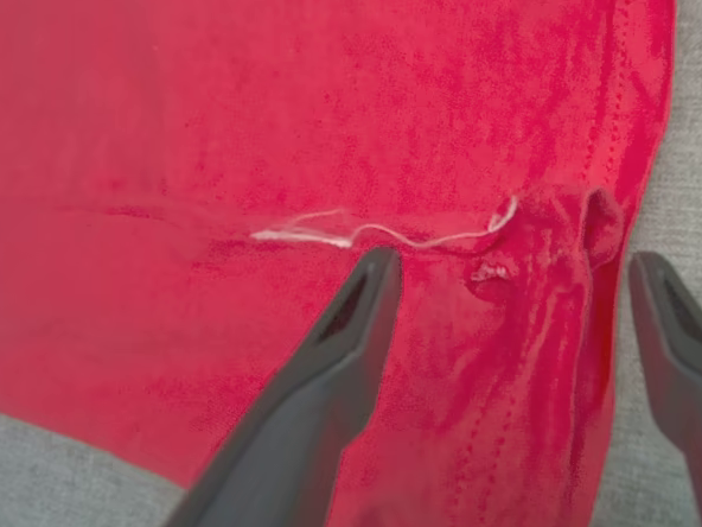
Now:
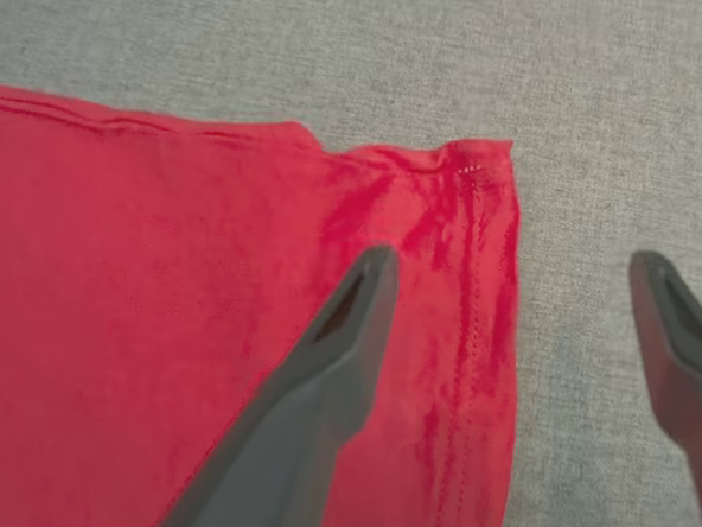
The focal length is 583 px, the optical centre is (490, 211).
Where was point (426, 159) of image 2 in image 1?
moved
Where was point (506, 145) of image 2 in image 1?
moved
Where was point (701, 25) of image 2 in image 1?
out of view
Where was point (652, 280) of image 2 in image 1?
on the gripper
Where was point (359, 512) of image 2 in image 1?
out of view
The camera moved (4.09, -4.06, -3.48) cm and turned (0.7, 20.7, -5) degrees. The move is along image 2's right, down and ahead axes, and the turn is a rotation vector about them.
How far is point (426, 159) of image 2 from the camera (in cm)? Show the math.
Match in image 1: it moved, so can't triangulate
Depth: about 18.1 cm
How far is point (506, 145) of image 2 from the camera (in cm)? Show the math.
Match in image 1: it moved, so can't triangulate
Depth: about 18.7 cm
